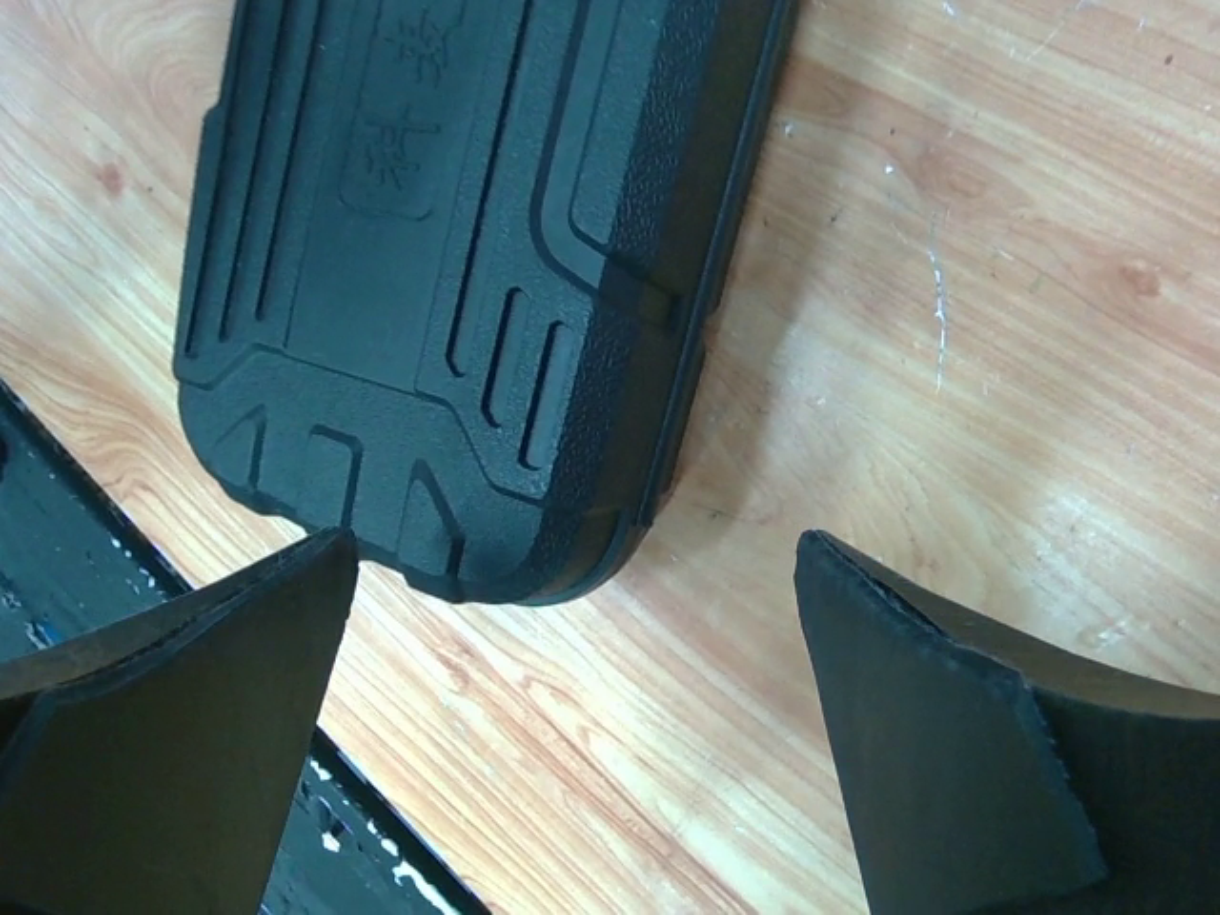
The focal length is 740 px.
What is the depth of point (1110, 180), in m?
0.17
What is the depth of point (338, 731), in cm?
27.0
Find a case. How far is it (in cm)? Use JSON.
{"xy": [467, 204], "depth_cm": 16.4}
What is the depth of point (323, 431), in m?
0.18
